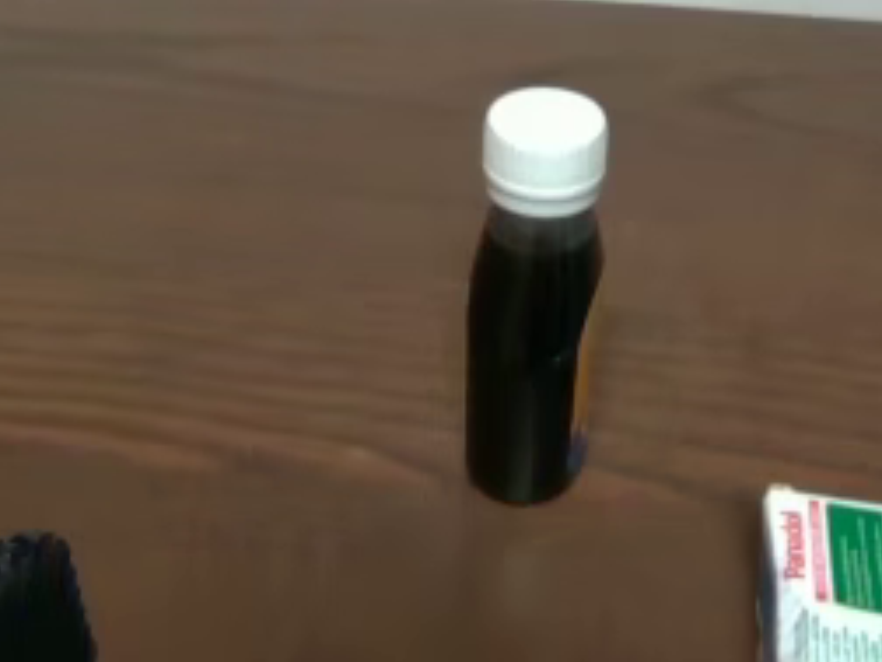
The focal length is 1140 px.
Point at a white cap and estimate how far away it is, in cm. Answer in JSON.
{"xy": [537, 155], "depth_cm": 26.7}
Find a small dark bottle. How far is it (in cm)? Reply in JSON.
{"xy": [537, 271], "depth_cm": 28.0}
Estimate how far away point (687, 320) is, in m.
0.394
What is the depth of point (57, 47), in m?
0.545
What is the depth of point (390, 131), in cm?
49.4
